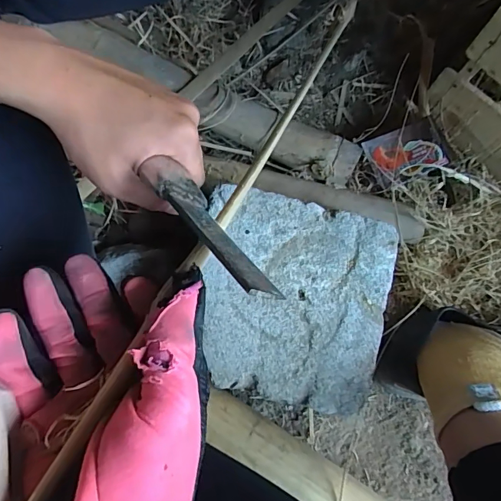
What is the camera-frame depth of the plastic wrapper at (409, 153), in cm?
50.4
